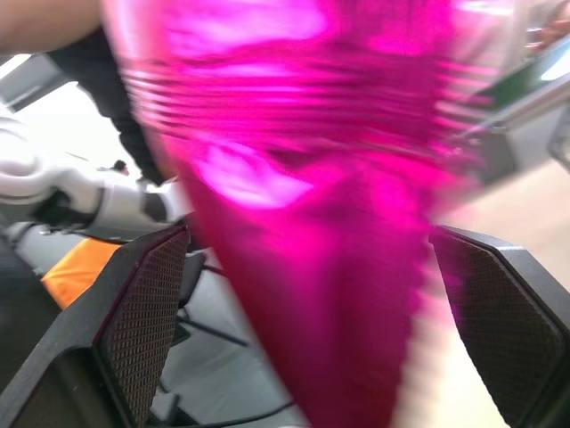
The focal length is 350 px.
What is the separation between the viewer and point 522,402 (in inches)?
2.61

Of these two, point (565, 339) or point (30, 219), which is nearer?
point (565, 339)

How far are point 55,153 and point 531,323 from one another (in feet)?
1.043

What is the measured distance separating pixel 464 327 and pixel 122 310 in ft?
0.257

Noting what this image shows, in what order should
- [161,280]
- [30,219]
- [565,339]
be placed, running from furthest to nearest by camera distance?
[30,219]
[161,280]
[565,339]

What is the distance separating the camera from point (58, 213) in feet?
0.935

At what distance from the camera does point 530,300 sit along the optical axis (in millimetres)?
65

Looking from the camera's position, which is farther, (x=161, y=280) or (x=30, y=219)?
(x=30, y=219)

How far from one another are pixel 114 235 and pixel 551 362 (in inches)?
13.05

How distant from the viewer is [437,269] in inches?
3.80

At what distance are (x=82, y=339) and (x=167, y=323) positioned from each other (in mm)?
32

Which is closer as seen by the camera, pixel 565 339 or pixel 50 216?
pixel 565 339

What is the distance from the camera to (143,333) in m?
0.071

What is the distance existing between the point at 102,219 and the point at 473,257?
0.303 metres

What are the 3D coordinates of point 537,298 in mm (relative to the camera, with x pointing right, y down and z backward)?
(48, 16, -64)

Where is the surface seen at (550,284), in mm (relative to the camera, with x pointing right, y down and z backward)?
(52, 14, -67)

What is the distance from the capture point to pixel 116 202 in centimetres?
31.4

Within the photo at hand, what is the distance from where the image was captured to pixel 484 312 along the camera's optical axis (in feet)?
0.256

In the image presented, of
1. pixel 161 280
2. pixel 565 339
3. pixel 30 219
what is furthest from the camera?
pixel 30 219

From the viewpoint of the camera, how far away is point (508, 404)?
7.0 centimetres

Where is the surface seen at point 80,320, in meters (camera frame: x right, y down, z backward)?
(-0.034, 0.019, -0.060)

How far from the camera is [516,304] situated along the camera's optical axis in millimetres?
68
